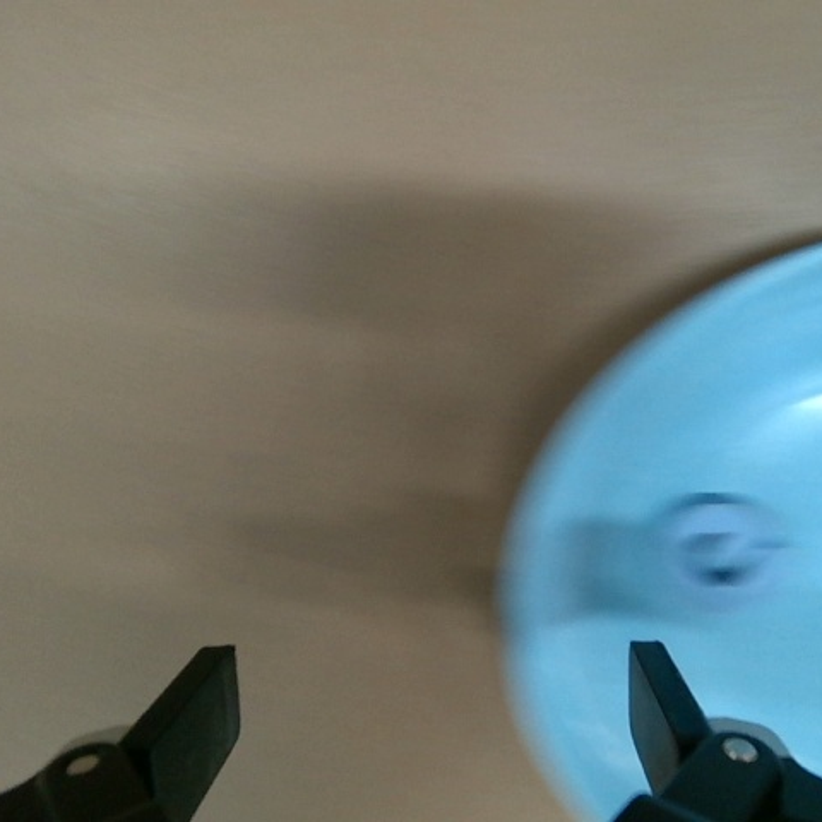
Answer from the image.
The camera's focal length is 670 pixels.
Q: left or right of the gripper, the blue plate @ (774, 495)? Return JSON.
A: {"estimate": "right"}
Q: What's the along-axis gap between the gripper tips and the blue plate (m)? Return JSON.
A: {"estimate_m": 0.009}
